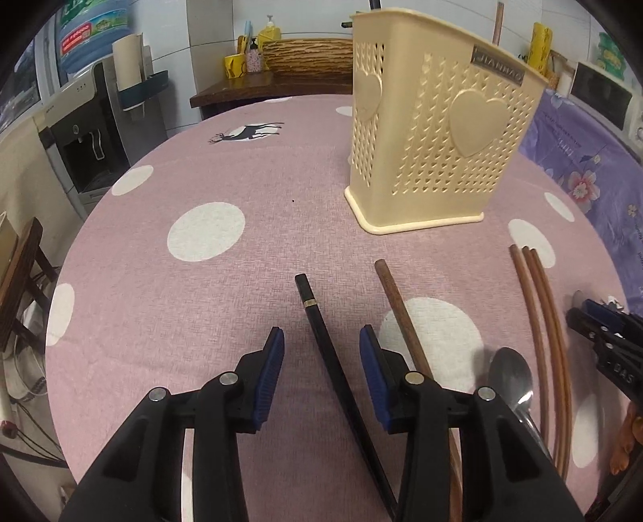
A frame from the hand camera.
(1) Which is the closer of the two, the black chopstick at (x=325, y=345) or the point at (x=238, y=66)?
Solution: the black chopstick at (x=325, y=345)
(2) Compute the norm of the vector from the point at (x=434, y=426) to the black chopstick at (x=325, y=345).
Solution: 79 mm
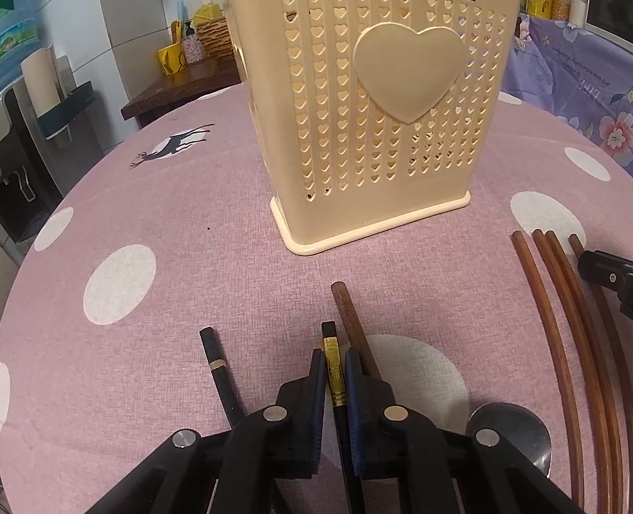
(3) Which is the closer of the two, the point at (x=240, y=238) or the cream perforated utensil holder at (x=373, y=118)?
Solution: the cream perforated utensil holder at (x=373, y=118)
(4) Compute the norm of the vector from the point at (x=565, y=301) to the cream perforated utensil holder at (x=373, y=118).
Solution: 145 mm
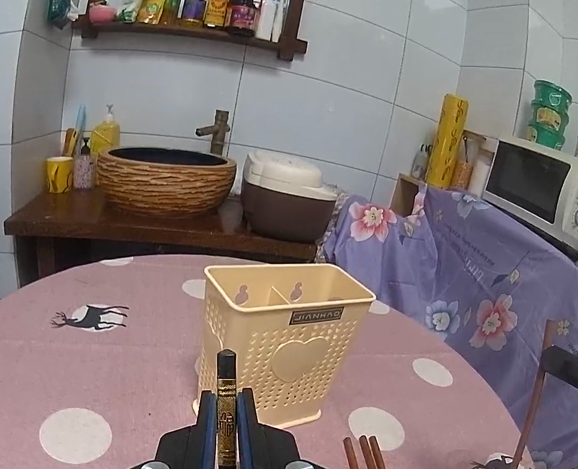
(5) Which is the closer of the two, the cream perforated utensil holder at (x=286, y=337) or the black chopstick at (x=226, y=384)?
Solution: the black chopstick
(6) Compute the norm of the vector from the pink polka-dot table at (x=17, y=384) to the purple floral cloth at (x=526, y=289).
Solution: 1034 mm
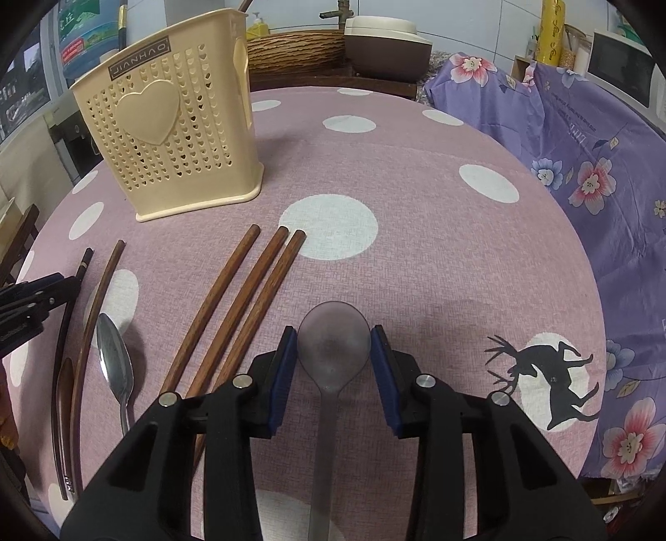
(7) Which is the closer of the two, the table at (x=416, y=232) or the translucent spoon at (x=333, y=347)?
Solution: the translucent spoon
(8) Compute the norm of the vector from the point at (x=465, y=441) to the translucent spoon at (x=333, y=347).
Solution: 85 mm
